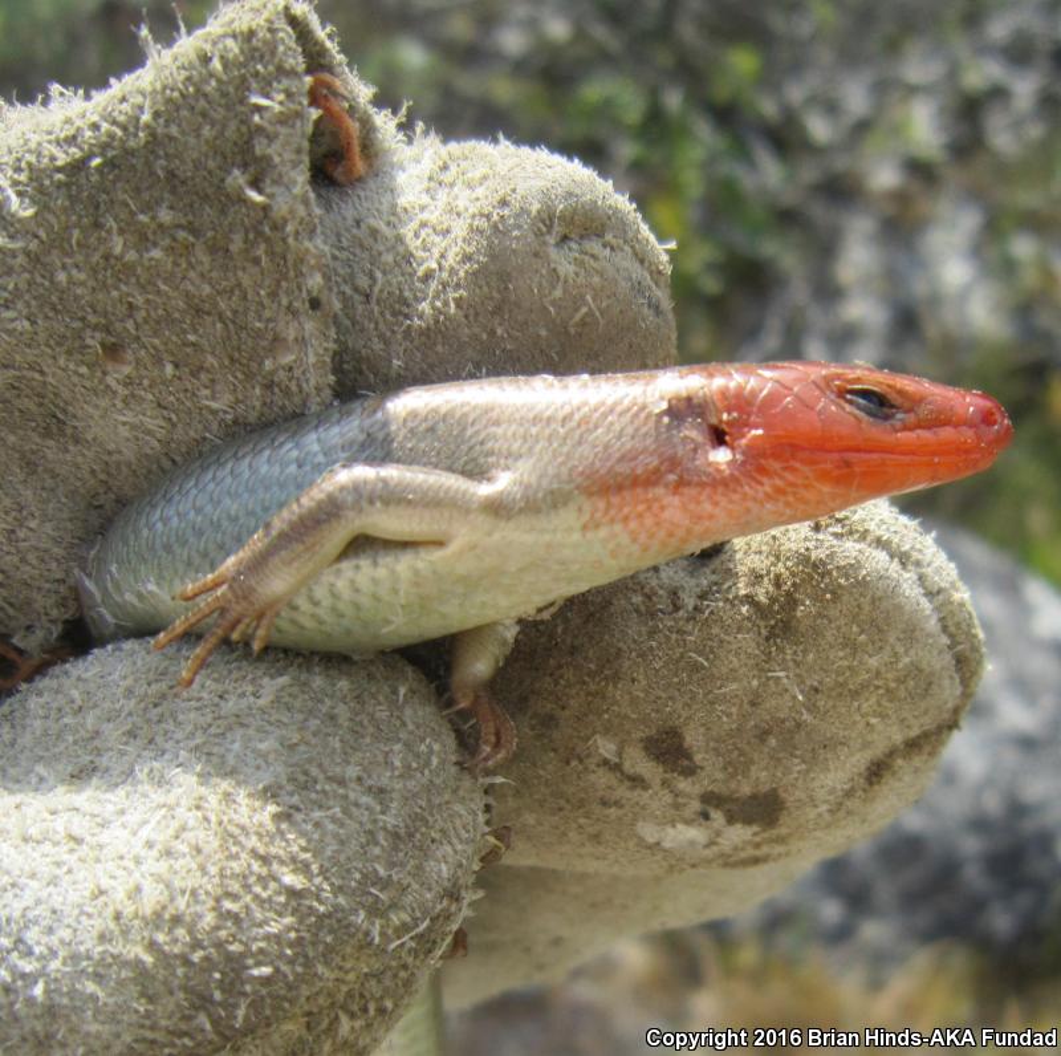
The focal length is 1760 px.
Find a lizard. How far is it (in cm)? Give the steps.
Location: (509, 507)
Edge pixels: (85, 587), (1000, 407)
Size in the image = √((1000 - 85)² + (587 - 407)²) = 933 px
True size ≈ 6.3 cm
Distance from the camera = focal length · true size / size in the image = 1760 · 6.3 / 933 = 11.9 cm
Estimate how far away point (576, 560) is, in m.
0.12
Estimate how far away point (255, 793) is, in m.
0.11
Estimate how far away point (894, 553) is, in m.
0.13
